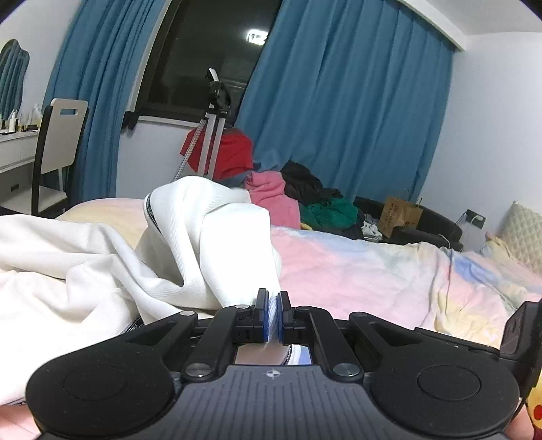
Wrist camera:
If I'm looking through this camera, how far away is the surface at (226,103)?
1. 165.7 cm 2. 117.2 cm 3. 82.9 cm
2. 117.2 cm
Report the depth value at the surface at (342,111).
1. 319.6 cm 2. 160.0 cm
2. 160.0 cm
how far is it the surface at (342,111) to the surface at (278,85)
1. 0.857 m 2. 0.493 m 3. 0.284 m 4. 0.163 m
2. 0.493 m
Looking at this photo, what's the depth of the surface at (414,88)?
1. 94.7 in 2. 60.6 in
2. 60.6 in
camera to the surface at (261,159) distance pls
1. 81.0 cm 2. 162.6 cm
2. 162.6 cm
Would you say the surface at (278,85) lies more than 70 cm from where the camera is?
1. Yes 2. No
1. Yes
